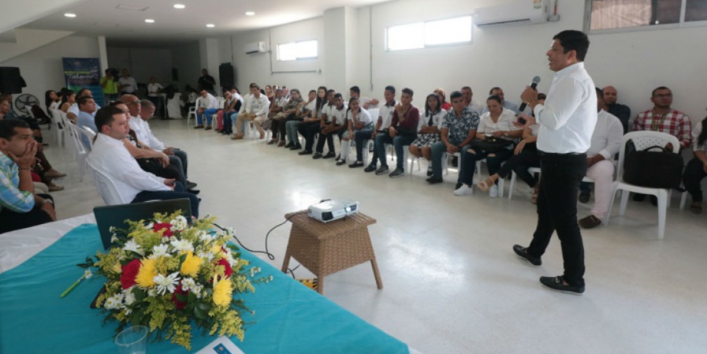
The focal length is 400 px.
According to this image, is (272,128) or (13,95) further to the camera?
(13,95)

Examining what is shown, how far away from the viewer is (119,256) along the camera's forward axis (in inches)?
44.4

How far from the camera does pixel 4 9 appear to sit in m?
4.01

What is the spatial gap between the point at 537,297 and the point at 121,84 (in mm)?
14737

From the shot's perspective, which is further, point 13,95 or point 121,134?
point 13,95

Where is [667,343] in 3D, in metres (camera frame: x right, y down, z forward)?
(1.52, 0.80, 1.93)

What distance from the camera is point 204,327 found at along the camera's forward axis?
1.05 meters

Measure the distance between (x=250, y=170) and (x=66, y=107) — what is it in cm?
366

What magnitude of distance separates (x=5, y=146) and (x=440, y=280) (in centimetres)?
283

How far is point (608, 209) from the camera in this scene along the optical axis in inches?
138

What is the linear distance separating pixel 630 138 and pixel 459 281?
2576mm

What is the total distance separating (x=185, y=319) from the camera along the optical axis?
1.03m

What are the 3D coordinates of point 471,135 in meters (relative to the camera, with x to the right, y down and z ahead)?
(1.41, -0.49, 4.77)

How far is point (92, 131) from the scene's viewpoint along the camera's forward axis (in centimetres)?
466

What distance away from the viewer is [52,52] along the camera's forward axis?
11922mm

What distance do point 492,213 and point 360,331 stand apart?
3.08m

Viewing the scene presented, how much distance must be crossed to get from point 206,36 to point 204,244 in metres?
13.3

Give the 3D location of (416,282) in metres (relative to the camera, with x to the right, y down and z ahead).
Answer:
(0.40, 0.67, 2.53)

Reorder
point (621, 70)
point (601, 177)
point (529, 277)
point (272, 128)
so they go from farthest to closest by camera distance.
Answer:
point (272, 128), point (621, 70), point (601, 177), point (529, 277)

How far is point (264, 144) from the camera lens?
27.1 ft

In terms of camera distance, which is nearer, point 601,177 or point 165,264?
point 165,264

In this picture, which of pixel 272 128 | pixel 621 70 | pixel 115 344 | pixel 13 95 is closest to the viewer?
pixel 115 344

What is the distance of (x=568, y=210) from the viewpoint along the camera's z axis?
2.32 meters
